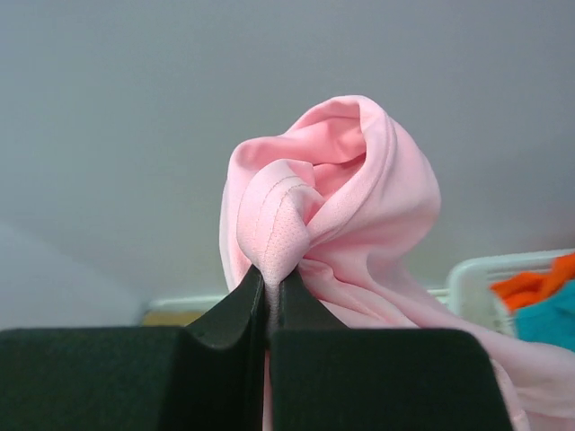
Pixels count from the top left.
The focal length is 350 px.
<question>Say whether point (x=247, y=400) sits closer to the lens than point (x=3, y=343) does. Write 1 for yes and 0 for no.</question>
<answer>0</answer>
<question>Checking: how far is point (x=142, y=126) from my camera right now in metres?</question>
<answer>about 0.412 metres</answer>
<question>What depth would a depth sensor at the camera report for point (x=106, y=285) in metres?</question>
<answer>about 0.927 metres</answer>
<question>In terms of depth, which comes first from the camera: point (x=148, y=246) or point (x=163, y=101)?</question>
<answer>point (x=163, y=101)</answer>
